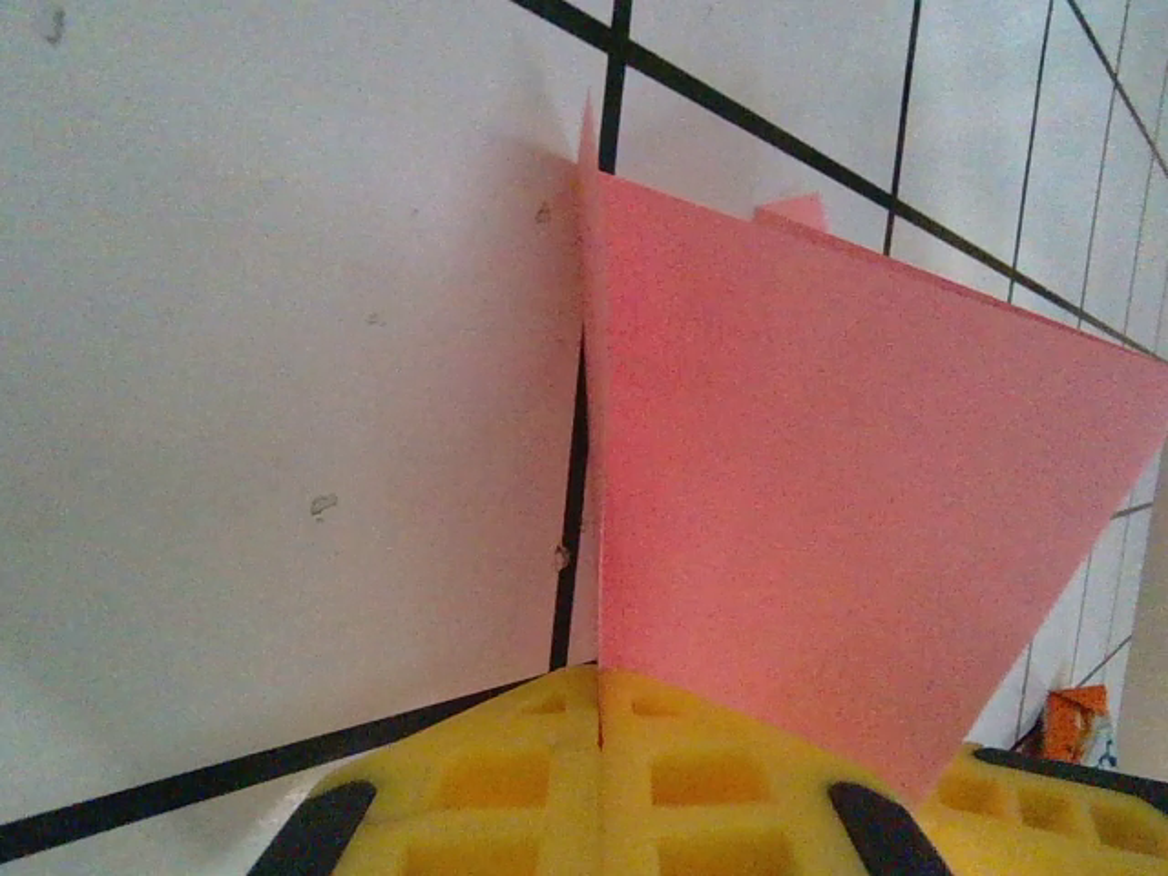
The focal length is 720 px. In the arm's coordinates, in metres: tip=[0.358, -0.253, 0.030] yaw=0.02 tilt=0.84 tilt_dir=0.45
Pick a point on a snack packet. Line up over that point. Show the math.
Snack packet: at (1075, 721)
Going straight down, the gripper lands at: (495, 657)
Error right in the image ≈ 0.343 m
Error up in the image ≈ -0.142 m
Image right, in the arm's axes = (cos(yaw), sin(yaw)) = (cos(0.02), sin(0.02)) = (1.000, 0.020)
Image up, in the arm's axes = (-sin(yaw), cos(yaw)) = (-0.020, 1.000)
Move = error right × image right + error up × image up = 0.343 × (1.000, 0.020) + (-0.142) × (-0.020, 1.000) = (0.346, -0.135) m
Goal = tip + move = (0.358, -0.253) + (0.346, -0.135) = (0.704, -0.388) m
Length of the move = √(0.346² + (-0.135)²) = 0.371 m
Lined up to begin with (within 0.02 m)? 0.371 ≥ 0.02, so no
